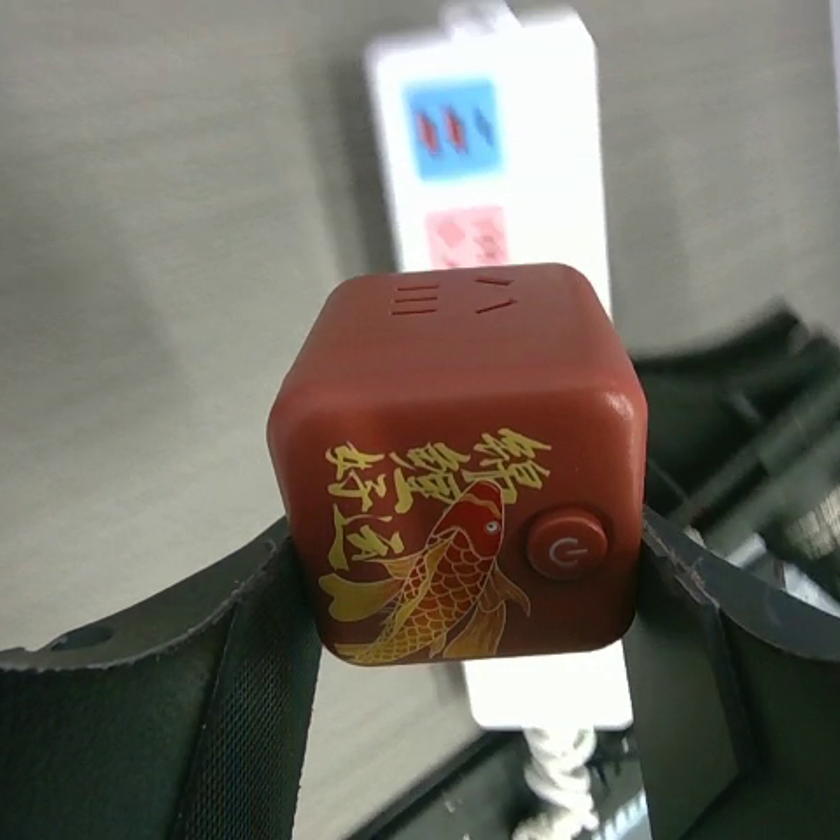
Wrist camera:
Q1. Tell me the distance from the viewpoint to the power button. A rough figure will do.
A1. 10 centimetres.

